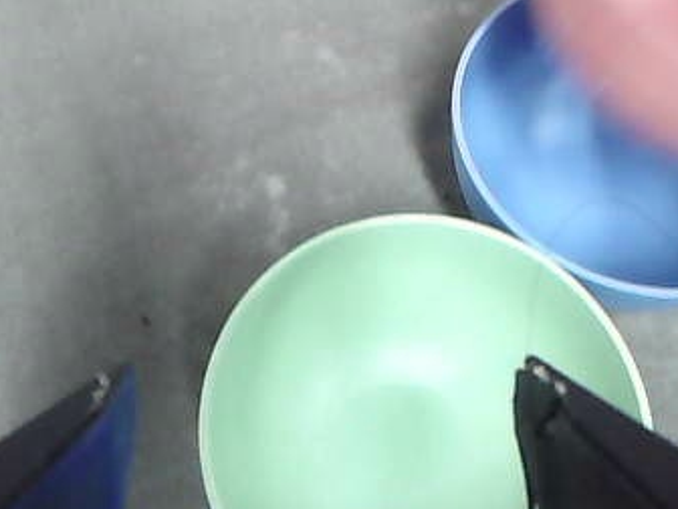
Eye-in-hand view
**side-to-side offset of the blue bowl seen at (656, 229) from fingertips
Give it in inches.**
For the blue bowl seen at (656, 229): 5.7 inches to the right.

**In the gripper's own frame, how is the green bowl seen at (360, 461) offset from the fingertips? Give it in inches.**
The TCP reaches the green bowl seen at (360, 461) after a tool-frame translation of 0.5 inches to the right, 5.8 inches down and 7.3 inches forward.

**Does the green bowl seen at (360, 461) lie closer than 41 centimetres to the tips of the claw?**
yep

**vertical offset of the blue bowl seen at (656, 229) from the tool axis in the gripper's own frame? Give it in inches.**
The gripper's vertical error to the blue bowl seen at (656, 229), expressed in its own frame, is 3.2 inches down.

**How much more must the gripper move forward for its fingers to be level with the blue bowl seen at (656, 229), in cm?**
About 26.3 centimetres along the axis.

